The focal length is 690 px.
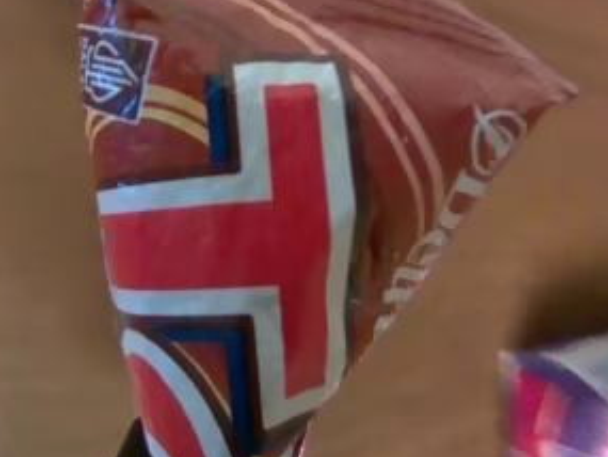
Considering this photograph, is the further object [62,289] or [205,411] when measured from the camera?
[62,289]

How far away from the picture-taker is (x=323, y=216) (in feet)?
0.220

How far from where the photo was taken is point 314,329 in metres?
0.068

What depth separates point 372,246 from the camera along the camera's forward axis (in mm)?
71

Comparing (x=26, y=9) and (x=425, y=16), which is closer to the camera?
(x=425, y=16)

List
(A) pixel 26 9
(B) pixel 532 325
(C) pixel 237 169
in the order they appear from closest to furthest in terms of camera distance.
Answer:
(C) pixel 237 169 < (A) pixel 26 9 < (B) pixel 532 325

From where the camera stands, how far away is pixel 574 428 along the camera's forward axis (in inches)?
10.43

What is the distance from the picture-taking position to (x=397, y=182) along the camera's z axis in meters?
0.071

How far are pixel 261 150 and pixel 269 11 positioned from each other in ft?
0.055

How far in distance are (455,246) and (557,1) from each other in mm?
109

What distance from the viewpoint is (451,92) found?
74 millimetres

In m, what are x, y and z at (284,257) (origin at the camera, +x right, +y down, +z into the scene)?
(-0.002, 0.003, 0.066)

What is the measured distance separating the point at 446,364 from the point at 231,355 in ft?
0.778

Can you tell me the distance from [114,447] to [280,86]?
0.195 m

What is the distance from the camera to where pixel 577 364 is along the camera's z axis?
27.3 cm

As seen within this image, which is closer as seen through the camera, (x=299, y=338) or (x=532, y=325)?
(x=299, y=338)

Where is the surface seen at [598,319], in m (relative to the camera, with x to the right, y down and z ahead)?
(0.125, 0.039, 0.326)

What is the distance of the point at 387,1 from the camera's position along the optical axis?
82 millimetres

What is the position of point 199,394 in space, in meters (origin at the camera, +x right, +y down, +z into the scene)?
(-0.010, 0.016, 0.066)

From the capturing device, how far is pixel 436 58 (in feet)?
0.253

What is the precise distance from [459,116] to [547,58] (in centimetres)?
24.6

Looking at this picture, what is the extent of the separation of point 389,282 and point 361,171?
1.2 cm

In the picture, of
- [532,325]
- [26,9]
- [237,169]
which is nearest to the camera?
[237,169]
